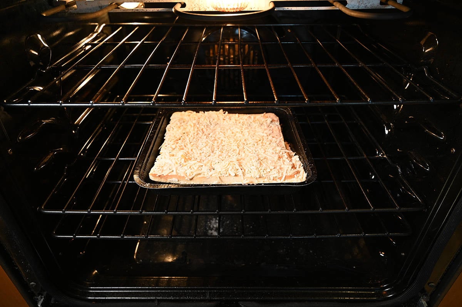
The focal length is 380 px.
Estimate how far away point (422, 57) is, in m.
0.41
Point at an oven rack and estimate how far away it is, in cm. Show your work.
Position in the image: (230, 68)
Opposite edges: (4, 104), (457, 94)
Apparent size = √((457 - 4)² + (104 - 94)²) = 453 px
Real size ≈ 65.0 cm
Distance = focal length · real size / apparent size = 380 · 65.0 / 453 = 54.5 cm
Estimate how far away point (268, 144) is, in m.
0.49
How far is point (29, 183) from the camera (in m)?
0.41
